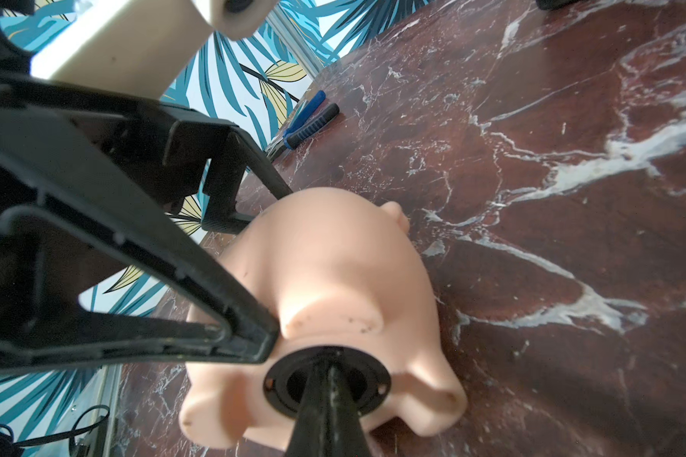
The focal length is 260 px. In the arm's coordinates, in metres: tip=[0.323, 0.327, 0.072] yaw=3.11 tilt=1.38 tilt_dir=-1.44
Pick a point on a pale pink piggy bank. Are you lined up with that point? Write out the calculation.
Pale pink piggy bank: pixel (324, 257)
Where the gripper would land, going straight down: (326, 375)
Gap right in the image ~ 0.024 m
Gap up in the image ~ 0.018 m
Image right, in the arm's axes = (cos(yaw), sin(yaw)) = (cos(3.11), sin(3.11)) = (-1.000, 0.032)
Image up, in the arm's axes = (-sin(yaw), cos(yaw)) = (-0.032, -1.000)
Move = gap right * image right + gap up * image up = 0.024 * (-1.000, 0.032) + 0.018 * (-0.032, -1.000) = (-0.025, -0.017) m
New position = tip + move = (0.323, 0.327) + (-0.025, -0.017) = (0.298, 0.310) m
Distance to move = sqrt((-0.025)**2 + (-0.017)**2) = 0.030 m
Lined up (within 0.02 m)? 0.030 >= 0.02, so no
